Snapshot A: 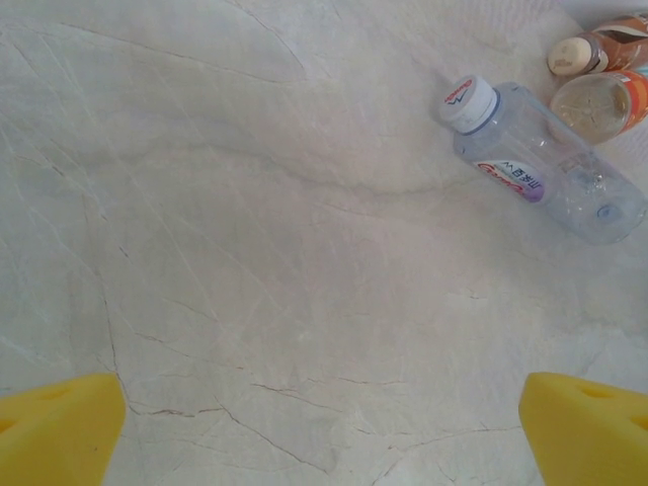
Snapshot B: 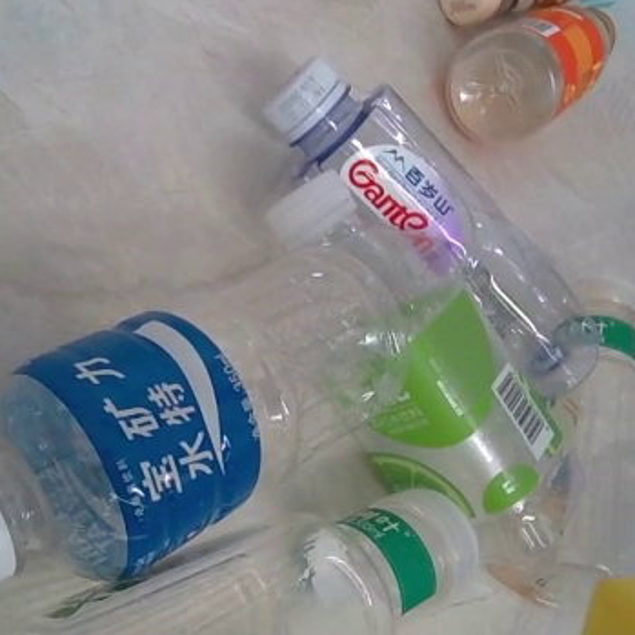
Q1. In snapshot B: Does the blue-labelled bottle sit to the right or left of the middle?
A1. left

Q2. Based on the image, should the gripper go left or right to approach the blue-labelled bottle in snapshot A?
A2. right

